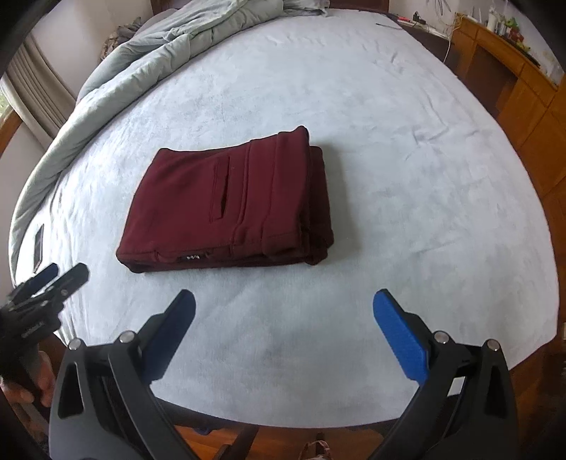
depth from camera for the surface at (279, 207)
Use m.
0.250m
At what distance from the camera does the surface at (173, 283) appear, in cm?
28.1cm
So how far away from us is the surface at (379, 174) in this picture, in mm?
311mm
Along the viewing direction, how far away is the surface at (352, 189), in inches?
12.1in
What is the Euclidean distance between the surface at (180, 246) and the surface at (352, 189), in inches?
9.9in
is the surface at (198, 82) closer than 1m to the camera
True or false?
true
